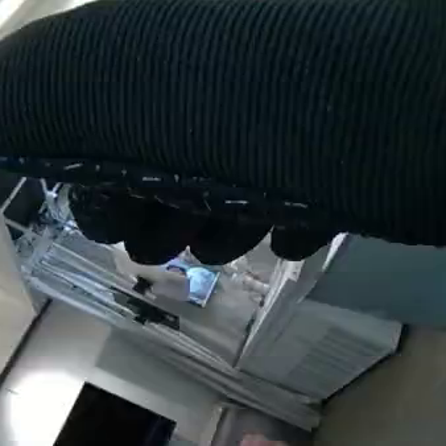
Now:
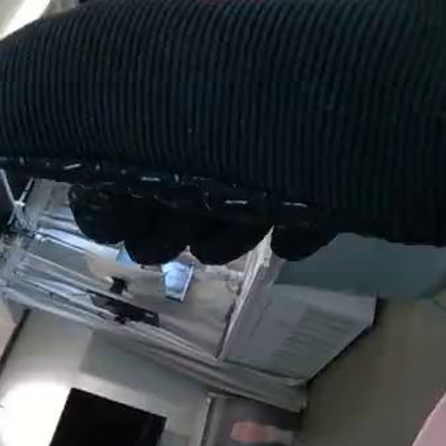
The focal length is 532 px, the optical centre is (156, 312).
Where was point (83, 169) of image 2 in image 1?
on the gripper
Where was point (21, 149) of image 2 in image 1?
on the gripper
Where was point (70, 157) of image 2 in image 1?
on the gripper
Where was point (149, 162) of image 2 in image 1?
on the gripper
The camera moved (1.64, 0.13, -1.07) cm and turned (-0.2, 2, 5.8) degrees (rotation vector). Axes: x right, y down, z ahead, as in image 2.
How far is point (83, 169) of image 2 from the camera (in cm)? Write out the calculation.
Match in image 1: it moves with the camera, so can't triangulate
Depth by eye ≈ 8.0 cm
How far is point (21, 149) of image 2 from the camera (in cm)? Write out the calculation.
Match in image 1: it moves with the camera, so can't triangulate
Depth by eye ≈ 8.0 cm
